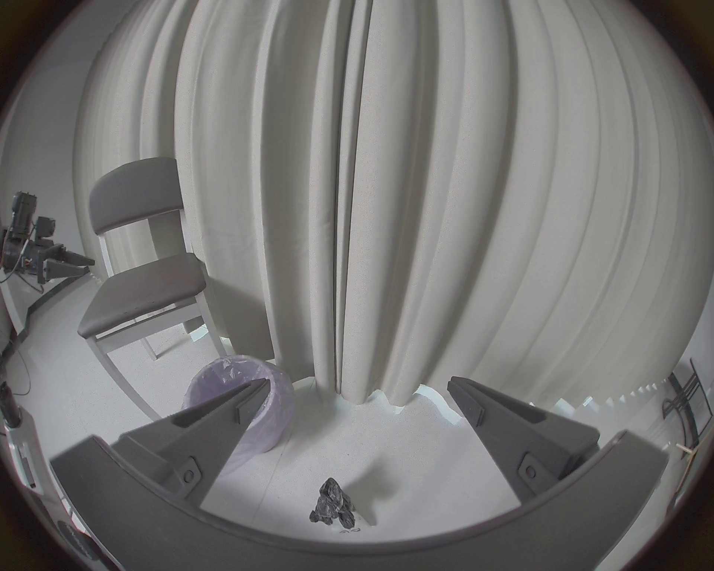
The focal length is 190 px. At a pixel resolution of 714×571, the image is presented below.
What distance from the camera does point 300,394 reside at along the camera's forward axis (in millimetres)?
632

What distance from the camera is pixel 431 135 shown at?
291mm

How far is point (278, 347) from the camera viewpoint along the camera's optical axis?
0.539m

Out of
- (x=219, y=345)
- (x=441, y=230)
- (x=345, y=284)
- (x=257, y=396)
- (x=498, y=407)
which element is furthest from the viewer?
(x=219, y=345)

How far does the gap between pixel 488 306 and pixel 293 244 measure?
502mm

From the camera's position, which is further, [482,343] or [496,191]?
[482,343]

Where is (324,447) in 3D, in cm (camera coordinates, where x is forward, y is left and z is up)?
(47.4, 9.8, -49.0)

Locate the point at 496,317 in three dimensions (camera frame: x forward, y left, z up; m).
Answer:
(0.412, -0.349, -0.078)

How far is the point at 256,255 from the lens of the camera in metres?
0.521

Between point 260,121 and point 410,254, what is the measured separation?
0.411 metres

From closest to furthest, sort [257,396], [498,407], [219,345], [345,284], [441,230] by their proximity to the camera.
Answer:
[498,407] < [257,396] < [441,230] < [345,284] < [219,345]

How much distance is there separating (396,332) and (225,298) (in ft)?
1.721

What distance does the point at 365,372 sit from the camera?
510mm

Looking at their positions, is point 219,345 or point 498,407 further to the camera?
point 219,345

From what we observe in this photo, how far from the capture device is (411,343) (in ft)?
1.525

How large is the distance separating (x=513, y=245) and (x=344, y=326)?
434 mm

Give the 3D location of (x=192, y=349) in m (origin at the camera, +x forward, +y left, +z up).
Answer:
(0.713, 0.773, -0.297)

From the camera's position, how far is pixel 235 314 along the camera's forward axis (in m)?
0.568

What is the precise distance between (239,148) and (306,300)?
43.5 cm

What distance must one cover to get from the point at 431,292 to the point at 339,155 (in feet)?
1.028

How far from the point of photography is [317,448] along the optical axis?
0.468 metres

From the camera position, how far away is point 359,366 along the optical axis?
49.9cm

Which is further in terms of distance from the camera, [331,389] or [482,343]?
[331,389]
